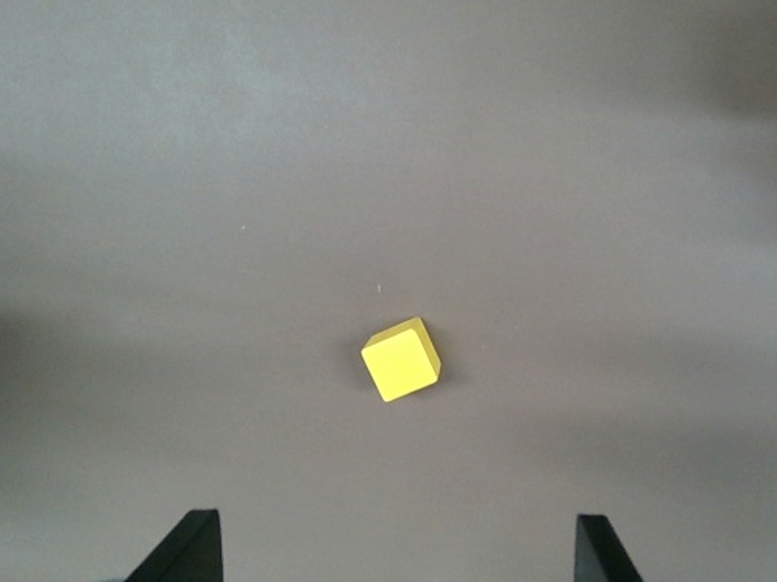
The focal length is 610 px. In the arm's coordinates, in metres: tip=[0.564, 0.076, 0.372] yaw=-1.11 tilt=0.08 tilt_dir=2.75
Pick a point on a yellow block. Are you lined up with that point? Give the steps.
Yellow block: at (400, 354)
Where the gripper would land: (454, 304)
Error right in the image ~ -0.044 m
Error up in the image ~ -0.034 m
Image right, in the arm's axes = (cos(yaw), sin(yaw)) = (cos(-1.11), sin(-1.11)) = (0.445, -0.896)
Image up, in the arm's axes = (-sin(yaw), cos(yaw)) = (0.896, 0.445)
Move = error right * image right + error up * image up = -0.044 * (0.445, -0.896) + (-0.034) * (0.896, 0.445) = (-0.050, 0.024) m
Goal = tip + move = (0.564, 0.076) + (-0.050, 0.024) = (0.514, 0.100) m
Distance to move = sqrt((-0.050)**2 + 0.024**2) = 0.055 m
Lined up (within 0.02 m)? 0.055 >= 0.02, so no
